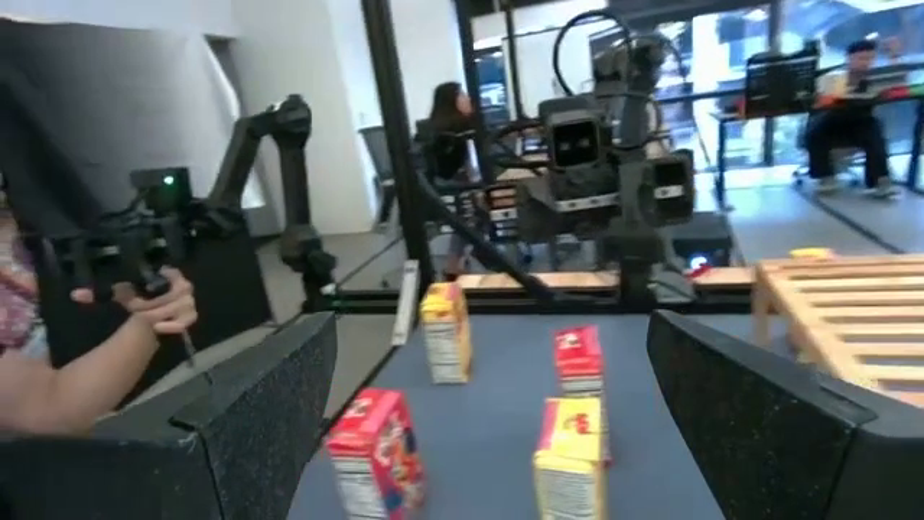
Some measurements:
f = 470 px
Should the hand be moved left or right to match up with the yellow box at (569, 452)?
Right, judging by the image.
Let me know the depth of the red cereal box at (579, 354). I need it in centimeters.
Depth: 41.9 centimeters.
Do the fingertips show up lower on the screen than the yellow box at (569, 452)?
No.
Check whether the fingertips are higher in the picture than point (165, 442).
Yes.
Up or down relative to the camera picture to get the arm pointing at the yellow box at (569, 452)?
The gripper should go down.
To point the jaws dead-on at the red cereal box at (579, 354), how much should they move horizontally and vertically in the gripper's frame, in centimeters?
You'd move 9.7 centimeters right and 17.7 centimeters down.
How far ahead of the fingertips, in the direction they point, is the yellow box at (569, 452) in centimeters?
Still 14.5 centimeters.
